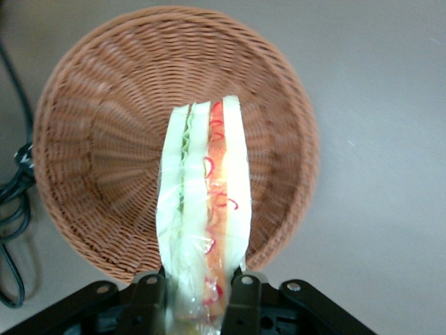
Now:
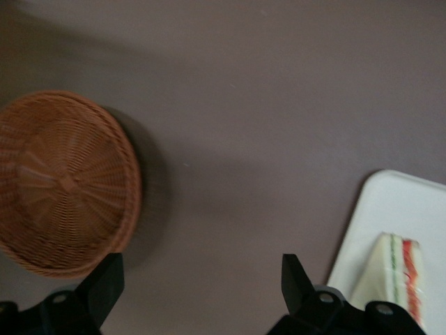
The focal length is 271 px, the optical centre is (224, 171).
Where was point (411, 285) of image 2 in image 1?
out of view
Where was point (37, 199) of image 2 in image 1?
[122, 174]
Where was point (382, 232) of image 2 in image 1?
out of view
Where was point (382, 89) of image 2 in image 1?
out of view
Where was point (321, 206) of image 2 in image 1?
out of view
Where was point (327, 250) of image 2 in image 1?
out of view
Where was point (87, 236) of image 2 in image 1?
hidden
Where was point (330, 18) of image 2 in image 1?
out of view
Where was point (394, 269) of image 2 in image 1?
out of view
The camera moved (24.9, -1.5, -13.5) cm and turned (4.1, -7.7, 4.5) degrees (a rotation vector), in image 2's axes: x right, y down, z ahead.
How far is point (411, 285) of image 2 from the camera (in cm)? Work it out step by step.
In image 1: out of view, so can't triangulate
Depth: about 36.3 cm
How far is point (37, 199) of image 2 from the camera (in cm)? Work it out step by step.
In image 1: (122, 174)
Lens distortion: small
Without the rotation = (122, 174) rotated by (-4.1, 7.7, -4.5) degrees = (163, 199)
Shift in x = 163 - 37 = 126 px
Pixels from centre = 163 - 224 = -61 px
Depth = (focal length * move right - pixels from centre * move ahead) / shift = (271 * 24.9 - (-61) * (-13.5)) / 126 = (6747.9 - 823.5) / 126 = 5924.4 / 126 = 47.0 cm
